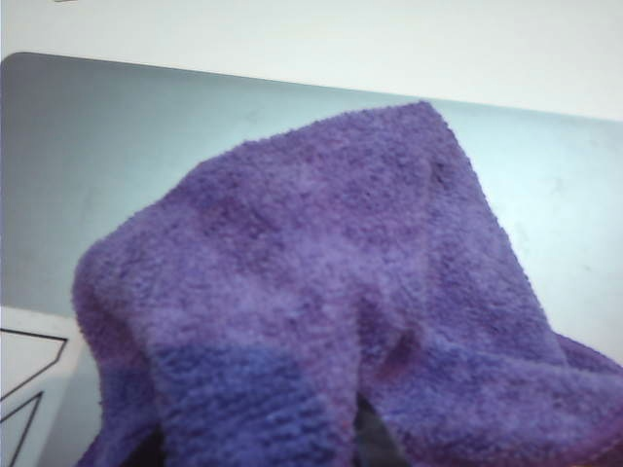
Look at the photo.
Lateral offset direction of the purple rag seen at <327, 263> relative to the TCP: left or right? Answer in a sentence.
Relative to my fingers, the purple rag seen at <327, 263> is on my right.
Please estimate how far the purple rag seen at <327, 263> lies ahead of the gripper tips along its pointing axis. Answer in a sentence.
The purple rag seen at <327, 263> lies ahead of the gripper tips, along the gripper axis, by 3.8 centimeters.
